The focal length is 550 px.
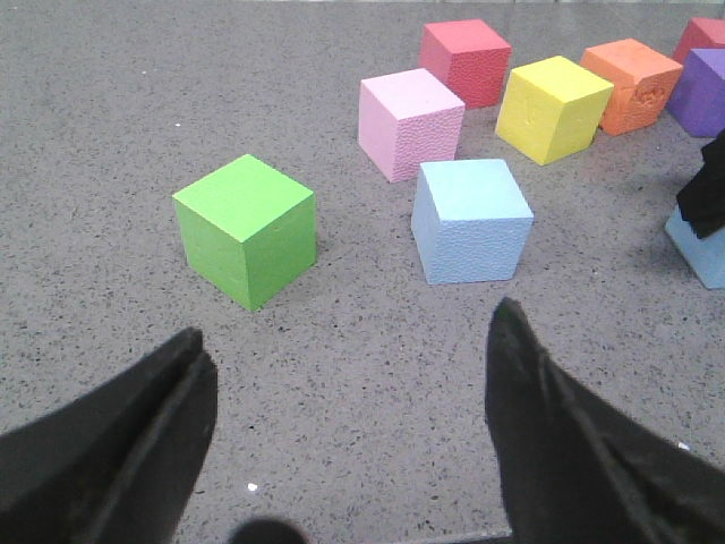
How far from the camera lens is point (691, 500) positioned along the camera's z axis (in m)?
0.06

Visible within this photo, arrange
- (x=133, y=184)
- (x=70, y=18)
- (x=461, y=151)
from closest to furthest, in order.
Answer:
(x=133, y=184) → (x=461, y=151) → (x=70, y=18)

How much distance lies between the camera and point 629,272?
39.2 cm

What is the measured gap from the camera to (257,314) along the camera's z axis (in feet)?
1.14

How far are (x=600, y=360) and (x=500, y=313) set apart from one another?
0.846 ft

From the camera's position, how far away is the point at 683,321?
14.25 inches

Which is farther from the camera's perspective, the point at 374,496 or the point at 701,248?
the point at 701,248

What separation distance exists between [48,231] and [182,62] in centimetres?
26.0

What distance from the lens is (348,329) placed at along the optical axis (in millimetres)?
342

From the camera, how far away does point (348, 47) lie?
0.62m

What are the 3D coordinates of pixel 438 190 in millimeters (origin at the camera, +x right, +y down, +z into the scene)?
(48, -35, 352)

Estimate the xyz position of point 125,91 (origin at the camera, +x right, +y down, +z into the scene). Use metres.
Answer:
(-0.225, -0.147, 0.529)

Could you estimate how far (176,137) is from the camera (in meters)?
0.48

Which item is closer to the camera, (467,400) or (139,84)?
(467,400)

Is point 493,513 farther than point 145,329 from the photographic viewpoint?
No

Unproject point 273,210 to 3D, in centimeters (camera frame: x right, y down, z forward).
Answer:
(-5.3, -2.1, 32.4)

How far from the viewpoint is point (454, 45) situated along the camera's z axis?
49.7 centimetres

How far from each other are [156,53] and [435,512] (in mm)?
520

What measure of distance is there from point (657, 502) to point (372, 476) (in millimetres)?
230

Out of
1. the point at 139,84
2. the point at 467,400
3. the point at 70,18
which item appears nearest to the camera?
the point at 467,400

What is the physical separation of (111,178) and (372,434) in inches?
11.32

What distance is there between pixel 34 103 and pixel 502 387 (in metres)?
0.54

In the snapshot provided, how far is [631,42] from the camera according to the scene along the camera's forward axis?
522mm
